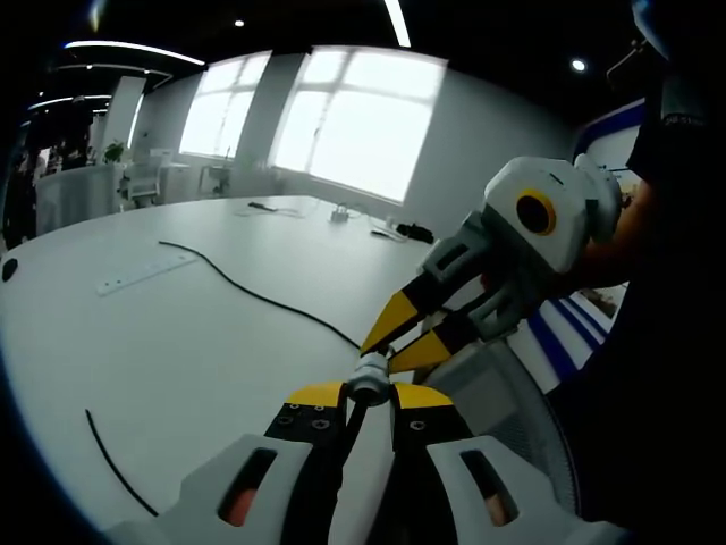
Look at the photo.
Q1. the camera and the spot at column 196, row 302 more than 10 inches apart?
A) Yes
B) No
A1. A

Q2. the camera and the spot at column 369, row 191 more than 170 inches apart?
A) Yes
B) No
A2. B

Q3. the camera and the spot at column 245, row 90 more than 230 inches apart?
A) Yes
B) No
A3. B

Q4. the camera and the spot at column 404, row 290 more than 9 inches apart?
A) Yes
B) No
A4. B

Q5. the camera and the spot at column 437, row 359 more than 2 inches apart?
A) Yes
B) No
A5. A

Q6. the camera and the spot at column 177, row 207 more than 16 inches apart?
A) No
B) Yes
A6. B

